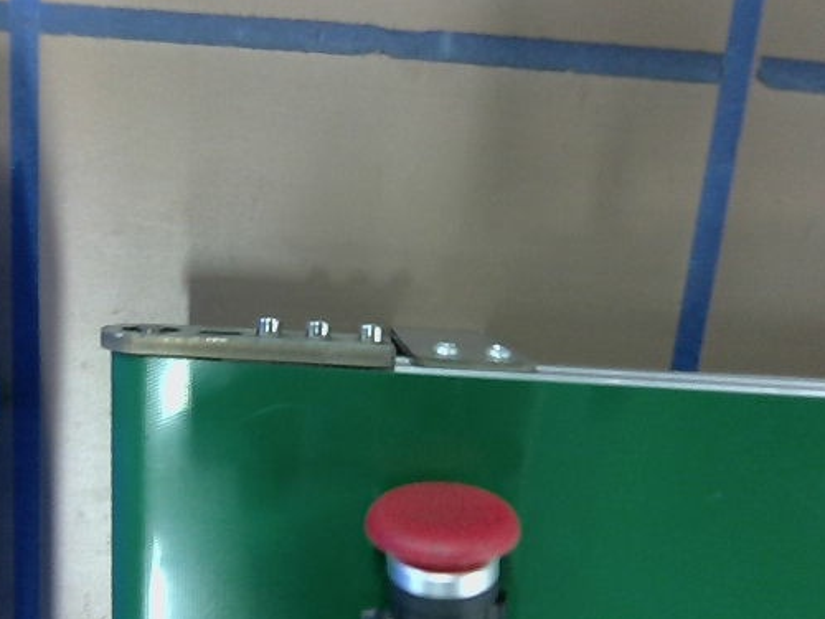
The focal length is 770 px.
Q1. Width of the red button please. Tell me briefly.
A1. Probably around 2.5 centimeters.

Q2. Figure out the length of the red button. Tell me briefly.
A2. Around 4.3 centimeters, longest side.

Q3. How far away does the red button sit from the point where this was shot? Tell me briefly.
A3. 21.0 centimeters from the camera.

